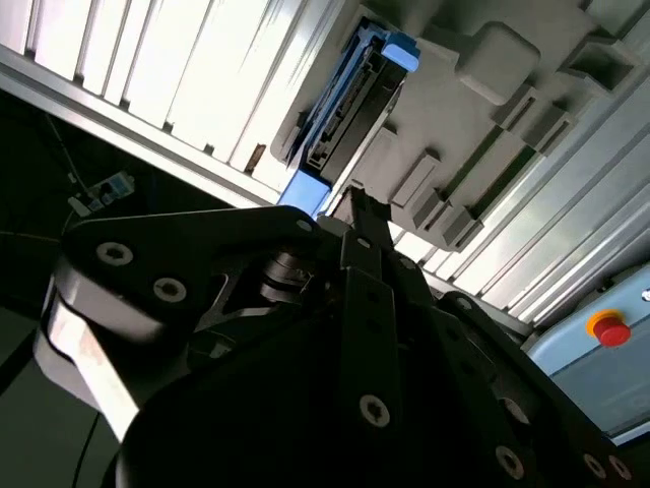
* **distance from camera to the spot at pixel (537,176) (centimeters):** 36.7
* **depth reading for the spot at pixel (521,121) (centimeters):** 33.1
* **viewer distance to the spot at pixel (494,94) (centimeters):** 19.4
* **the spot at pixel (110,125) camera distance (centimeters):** 35.7
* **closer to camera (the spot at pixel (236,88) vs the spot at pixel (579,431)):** spot at pixel (579,431)
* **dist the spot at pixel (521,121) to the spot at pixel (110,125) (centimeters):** 35.6
